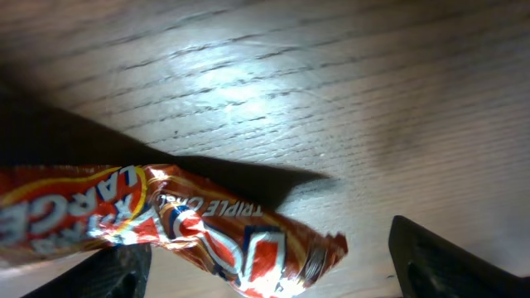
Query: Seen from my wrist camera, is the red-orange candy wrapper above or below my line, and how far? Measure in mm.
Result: Up: 31 mm.
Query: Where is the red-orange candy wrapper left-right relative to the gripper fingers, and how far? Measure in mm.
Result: Left: 45 mm.
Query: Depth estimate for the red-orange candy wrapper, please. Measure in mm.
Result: About 65 mm.
